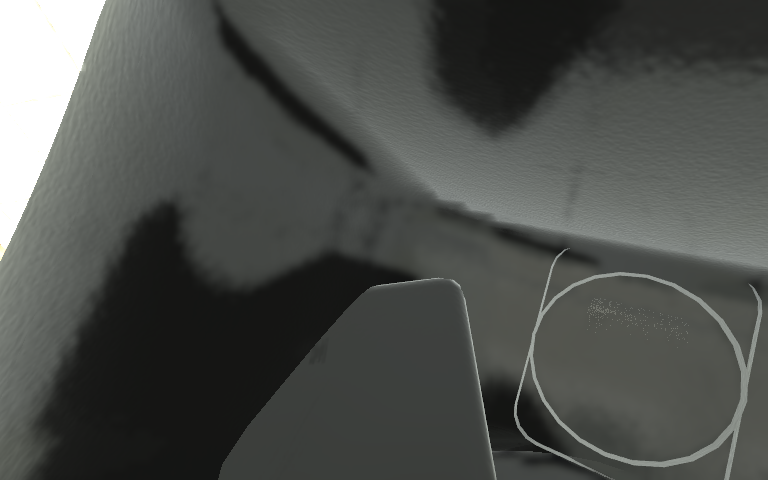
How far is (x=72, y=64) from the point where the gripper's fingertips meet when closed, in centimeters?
103.8

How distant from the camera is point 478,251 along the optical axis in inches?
2.54

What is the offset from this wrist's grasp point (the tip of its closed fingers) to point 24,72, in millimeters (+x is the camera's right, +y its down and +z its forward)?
(-789, -350, 715)

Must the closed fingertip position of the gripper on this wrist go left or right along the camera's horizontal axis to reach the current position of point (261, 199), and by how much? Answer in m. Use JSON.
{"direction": "left", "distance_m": 0.019}

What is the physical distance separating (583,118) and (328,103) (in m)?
0.02

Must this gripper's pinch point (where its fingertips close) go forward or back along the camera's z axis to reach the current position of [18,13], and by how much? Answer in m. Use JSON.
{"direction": "forward", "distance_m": 0.645}

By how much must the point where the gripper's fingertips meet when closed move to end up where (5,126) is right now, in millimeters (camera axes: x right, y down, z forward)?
(-904, -255, 793)

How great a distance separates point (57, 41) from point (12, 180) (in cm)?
43.8

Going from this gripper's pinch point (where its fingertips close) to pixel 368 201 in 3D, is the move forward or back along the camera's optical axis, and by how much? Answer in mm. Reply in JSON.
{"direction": "back", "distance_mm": 103}

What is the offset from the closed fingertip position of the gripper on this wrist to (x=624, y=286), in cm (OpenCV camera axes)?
(2.7, 2.1, -10.1)

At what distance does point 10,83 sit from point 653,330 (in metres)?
1.25

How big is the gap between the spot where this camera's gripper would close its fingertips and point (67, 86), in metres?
1.07

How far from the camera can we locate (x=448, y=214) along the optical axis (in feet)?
0.21

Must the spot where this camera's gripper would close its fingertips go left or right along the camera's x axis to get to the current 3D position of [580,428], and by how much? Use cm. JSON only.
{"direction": "right", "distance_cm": 2.0}

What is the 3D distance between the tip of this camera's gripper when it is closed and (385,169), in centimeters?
10.6

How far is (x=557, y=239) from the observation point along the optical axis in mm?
60

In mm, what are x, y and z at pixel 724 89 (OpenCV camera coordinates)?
(18, -8, 21)

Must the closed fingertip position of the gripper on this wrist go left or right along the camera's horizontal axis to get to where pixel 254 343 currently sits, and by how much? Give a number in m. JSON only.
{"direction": "left", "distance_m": 0.021}

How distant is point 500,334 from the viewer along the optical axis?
0.06 meters
